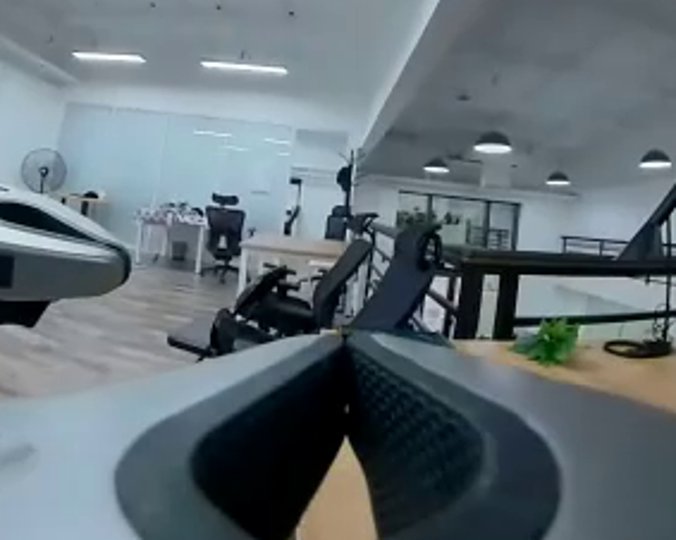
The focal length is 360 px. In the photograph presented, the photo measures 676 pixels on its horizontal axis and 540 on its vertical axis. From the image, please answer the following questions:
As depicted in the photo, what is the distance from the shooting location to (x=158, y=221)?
482.6 centimetres

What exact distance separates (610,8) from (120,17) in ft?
22.777

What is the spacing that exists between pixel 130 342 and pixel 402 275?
2.096 metres

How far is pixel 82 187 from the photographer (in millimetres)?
5136

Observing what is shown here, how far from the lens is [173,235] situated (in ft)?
17.594

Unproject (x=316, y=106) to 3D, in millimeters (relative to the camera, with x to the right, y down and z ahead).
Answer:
(-344, -2459, 5114)

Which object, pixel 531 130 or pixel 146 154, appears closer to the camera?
pixel 146 154

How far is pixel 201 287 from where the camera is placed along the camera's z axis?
14.005 ft

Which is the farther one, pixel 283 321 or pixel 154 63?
pixel 154 63

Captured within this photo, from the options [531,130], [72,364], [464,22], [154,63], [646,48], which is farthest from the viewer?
[531,130]

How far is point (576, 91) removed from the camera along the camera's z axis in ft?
16.024

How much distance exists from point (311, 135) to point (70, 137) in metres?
4.108

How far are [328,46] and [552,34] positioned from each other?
3301 mm

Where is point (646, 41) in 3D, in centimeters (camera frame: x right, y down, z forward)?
(405.1, -262.1, 314.6)

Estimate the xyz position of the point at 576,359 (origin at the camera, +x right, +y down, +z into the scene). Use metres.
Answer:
(0.656, 0.285, 0.944)

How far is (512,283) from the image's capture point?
1238mm

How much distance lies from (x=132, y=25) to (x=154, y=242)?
139.11 inches

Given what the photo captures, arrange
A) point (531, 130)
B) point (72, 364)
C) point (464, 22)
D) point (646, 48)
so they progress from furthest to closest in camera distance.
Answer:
point (531, 130) → point (646, 48) → point (72, 364) → point (464, 22)

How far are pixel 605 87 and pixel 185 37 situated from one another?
6982mm

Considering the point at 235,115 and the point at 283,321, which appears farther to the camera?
the point at 235,115

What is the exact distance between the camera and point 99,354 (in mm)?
2201

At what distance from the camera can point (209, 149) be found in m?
5.144

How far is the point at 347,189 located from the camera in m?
3.902
